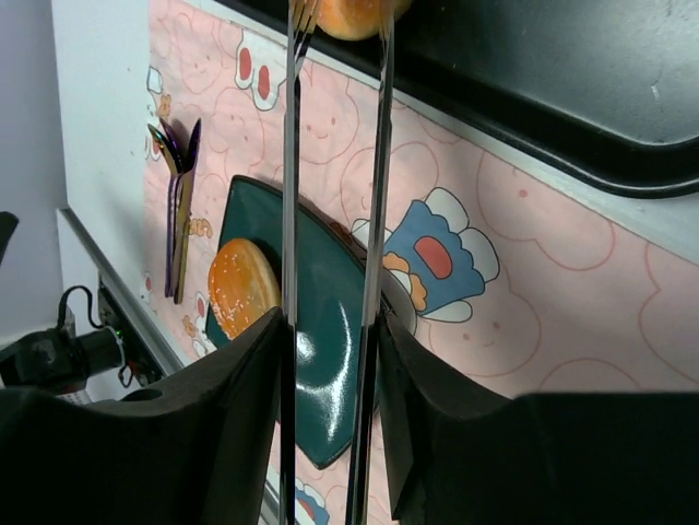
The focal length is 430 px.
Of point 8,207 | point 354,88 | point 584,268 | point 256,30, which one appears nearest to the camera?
point 584,268

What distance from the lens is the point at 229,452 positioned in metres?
0.079

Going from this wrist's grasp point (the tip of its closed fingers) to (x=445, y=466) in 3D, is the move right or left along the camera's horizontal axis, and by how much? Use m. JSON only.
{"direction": "right", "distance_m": 0.019}

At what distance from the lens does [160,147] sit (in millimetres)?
413

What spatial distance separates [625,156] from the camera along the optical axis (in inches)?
6.24

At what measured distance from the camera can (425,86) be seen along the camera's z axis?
0.195 metres

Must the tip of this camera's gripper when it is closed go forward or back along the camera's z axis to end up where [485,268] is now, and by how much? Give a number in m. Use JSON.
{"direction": "forward", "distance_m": 0.069}

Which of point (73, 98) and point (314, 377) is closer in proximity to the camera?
point (314, 377)

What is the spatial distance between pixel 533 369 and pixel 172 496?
193 mm

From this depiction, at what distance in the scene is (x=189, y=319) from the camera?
18.91 inches

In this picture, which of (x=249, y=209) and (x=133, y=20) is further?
(x=133, y=20)

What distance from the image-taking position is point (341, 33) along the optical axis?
213 millimetres

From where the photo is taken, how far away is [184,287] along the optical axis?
18.54 inches

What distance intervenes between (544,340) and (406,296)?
81 mm

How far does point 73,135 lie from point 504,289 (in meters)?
0.665

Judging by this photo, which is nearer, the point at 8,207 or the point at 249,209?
the point at 249,209

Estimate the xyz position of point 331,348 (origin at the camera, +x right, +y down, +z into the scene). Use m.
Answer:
(-0.012, 0.054, 0.291)

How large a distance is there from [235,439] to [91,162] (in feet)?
2.100

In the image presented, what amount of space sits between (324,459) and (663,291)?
0.248 meters

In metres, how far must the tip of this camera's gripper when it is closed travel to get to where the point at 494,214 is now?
0.106

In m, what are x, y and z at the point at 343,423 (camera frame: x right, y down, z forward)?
(-0.004, 0.108, 0.299)

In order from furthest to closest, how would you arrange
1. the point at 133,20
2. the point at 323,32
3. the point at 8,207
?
the point at 8,207
the point at 133,20
the point at 323,32

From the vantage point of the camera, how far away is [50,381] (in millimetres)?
545

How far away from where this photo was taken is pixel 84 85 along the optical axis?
54.4 centimetres

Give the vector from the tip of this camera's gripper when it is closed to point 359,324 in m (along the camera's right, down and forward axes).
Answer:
(0.012, 0.017, 0.114)

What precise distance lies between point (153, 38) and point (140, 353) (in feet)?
1.348

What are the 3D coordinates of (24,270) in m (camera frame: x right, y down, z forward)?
(-0.613, 0.003, 0.797)
